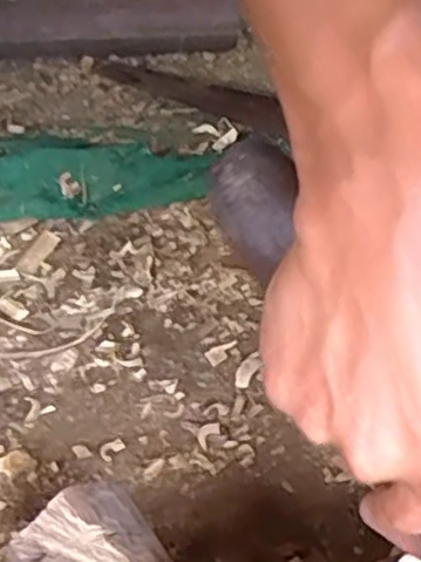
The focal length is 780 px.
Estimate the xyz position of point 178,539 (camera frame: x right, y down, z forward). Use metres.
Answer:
(-0.018, 0.148, 0.438)

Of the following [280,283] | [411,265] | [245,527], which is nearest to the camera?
[411,265]

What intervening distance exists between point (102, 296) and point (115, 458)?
14.2cm

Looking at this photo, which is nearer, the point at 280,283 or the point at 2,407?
the point at 280,283

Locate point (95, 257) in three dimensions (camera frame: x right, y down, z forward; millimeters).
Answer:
(-89, -17, 602)

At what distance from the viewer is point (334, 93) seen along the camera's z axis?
0.25 metres

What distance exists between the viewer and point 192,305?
57.5cm

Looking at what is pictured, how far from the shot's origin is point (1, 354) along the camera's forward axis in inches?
20.62

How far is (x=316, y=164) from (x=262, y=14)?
0.06 meters

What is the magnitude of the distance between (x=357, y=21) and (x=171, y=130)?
48.0cm

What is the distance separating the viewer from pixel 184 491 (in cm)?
46.3

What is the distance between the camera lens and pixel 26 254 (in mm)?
596

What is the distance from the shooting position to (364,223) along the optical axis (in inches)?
9.41

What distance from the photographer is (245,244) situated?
29.3cm

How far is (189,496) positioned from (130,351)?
0.12 m

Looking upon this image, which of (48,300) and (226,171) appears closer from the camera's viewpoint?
(226,171)

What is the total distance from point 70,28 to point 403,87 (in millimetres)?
601

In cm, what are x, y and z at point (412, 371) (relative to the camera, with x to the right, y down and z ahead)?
(6.1, 2.8, 23.8)

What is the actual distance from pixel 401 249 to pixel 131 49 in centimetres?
63.6

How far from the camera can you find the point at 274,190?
289 mm

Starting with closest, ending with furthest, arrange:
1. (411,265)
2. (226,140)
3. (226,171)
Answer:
(411,265)
(226,171)
(226,140)

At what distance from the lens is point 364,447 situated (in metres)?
0.25

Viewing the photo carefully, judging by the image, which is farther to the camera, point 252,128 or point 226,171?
point 252,128
